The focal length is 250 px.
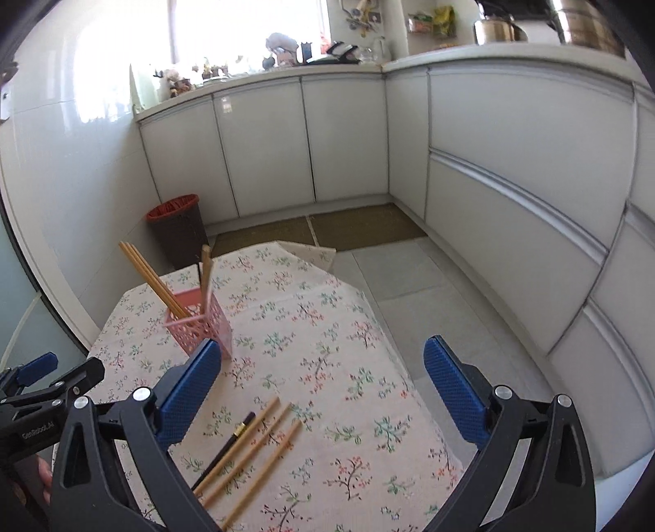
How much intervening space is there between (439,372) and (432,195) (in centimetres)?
95.6

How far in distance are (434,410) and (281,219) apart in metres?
1.15

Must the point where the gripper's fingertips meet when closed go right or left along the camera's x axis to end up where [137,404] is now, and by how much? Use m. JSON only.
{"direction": "left", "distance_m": 0.060}

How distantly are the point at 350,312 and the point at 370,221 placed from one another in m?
0.89

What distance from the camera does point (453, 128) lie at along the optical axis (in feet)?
2.10

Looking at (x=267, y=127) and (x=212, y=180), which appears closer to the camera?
(x=267, y=127)

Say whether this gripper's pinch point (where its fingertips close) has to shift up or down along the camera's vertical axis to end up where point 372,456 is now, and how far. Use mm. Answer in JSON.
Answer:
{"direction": "down", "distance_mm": 180}

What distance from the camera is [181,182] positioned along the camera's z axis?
1064mm

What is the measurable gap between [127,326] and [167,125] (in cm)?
96.5

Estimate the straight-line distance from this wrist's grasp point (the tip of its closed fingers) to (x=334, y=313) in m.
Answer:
0.30

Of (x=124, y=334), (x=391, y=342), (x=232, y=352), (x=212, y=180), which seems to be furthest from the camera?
(x=212, y=180)

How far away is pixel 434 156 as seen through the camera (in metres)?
0.80

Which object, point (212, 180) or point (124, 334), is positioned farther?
point (212, 180)

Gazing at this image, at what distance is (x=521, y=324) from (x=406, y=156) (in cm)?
83.1

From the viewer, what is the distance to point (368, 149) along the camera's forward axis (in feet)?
3.77

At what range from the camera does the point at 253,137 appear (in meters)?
1.02

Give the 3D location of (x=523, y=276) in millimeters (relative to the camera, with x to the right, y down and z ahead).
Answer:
(525, 16, 509)

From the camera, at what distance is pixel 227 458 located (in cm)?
23.3

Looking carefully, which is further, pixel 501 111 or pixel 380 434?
pixel 501 111

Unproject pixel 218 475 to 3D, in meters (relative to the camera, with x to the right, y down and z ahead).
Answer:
(-0.131, 0.255, 0.216)

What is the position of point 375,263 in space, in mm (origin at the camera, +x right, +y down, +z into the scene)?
(203, -27, 965)

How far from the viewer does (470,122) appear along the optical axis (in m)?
0.55

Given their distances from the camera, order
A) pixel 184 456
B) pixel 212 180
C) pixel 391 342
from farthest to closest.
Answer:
1. pixel 212 180
2. pixel 391 342
3. pixel 184 456

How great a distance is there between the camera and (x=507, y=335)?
60.4 cm

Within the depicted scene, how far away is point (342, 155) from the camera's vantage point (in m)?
1.15

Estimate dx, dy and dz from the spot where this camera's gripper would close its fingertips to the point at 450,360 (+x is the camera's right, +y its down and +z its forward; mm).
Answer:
(50, 0, -42)

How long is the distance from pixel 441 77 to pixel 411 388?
886 mm
